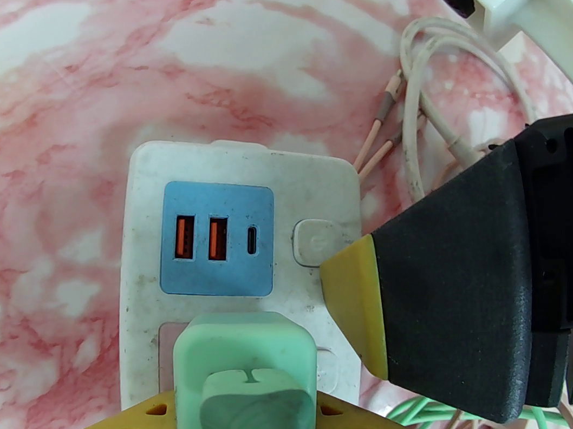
### Which way should a wrist camera swing, left or right, to re-center its view from the power button @ (313, 243) to the blue USB panel @ (216, 238)?
left

### If the camera were focused on the mint-green plug @ (242, 360), would switching to the blue USB panel @ (216, 238) mean focusing nearer?
no

### Measuring in pixels up from the bottom edge of the photo, is the power button @ (313, 243) at a lesser height than the white power strip @ (232, 170)?
yes

### If a tool sweeps the blue USB panel @ (216, 238) rightward in the camera image, does the blue USB panel @ (216, 238) get closer to the power button @ (313, 243)?
yes

### Making a collage where they overlap and the real depth order is kept, which of the power button @ (313, 243) or the mint-green plug @ (242, 360) goes behind?
the power button

